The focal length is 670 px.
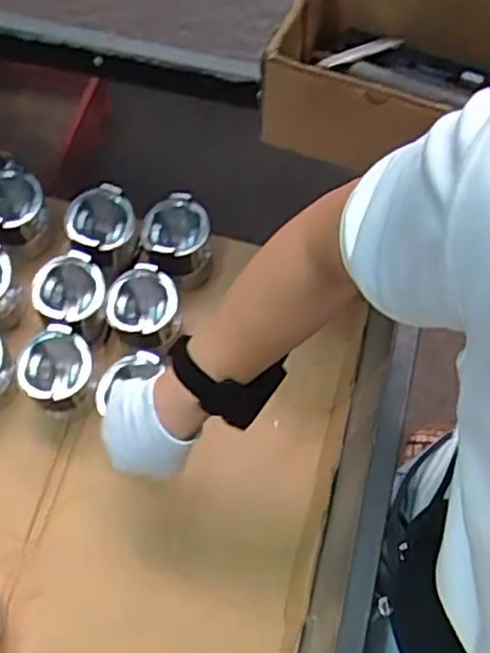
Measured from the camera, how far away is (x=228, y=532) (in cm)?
77.6

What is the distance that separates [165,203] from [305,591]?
0.475 m

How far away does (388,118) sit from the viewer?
0.550 metres

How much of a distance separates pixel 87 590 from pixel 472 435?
571 millimetres

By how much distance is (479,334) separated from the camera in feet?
0.847

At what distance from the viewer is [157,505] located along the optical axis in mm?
772

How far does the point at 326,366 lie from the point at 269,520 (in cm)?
19.7

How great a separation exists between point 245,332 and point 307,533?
11.24 inches

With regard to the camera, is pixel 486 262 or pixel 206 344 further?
pixel 206 344

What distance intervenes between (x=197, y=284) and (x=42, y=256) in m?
0.205

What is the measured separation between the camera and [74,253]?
0.794 m

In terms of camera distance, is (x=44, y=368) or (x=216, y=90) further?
(x=44, y=368)

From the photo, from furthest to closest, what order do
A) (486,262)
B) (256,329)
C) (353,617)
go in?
(256,329)
(353,617)
(486,262)

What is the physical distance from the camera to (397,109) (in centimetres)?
54.2

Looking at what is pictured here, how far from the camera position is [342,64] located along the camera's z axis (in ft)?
2.042

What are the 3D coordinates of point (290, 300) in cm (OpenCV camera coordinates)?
(3.3, -1.9, 49.7)

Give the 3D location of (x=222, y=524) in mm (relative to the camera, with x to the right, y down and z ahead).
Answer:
(-27, 236, 778)

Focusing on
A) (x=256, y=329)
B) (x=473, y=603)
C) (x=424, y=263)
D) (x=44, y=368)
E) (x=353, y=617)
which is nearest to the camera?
(x=424, y=263)

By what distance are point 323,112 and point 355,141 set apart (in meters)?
0.042

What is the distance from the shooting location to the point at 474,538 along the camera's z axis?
0.306 meters

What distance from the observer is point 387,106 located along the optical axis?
0.539 metres

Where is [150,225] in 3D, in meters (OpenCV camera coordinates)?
(-0.114, -0.122, 0.827)

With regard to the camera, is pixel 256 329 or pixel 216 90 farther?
pixel 216 90
